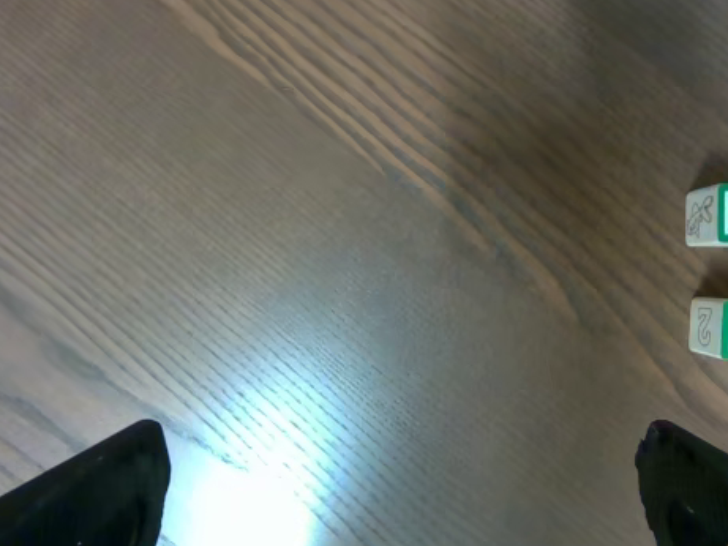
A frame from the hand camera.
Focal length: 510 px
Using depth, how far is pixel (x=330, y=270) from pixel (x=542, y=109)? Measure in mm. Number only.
152
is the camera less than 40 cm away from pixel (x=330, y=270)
yep
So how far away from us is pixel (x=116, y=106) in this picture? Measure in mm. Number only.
308
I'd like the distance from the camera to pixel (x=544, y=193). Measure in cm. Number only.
28.5
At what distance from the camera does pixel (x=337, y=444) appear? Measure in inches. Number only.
11.6
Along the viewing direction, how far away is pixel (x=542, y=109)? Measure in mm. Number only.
285
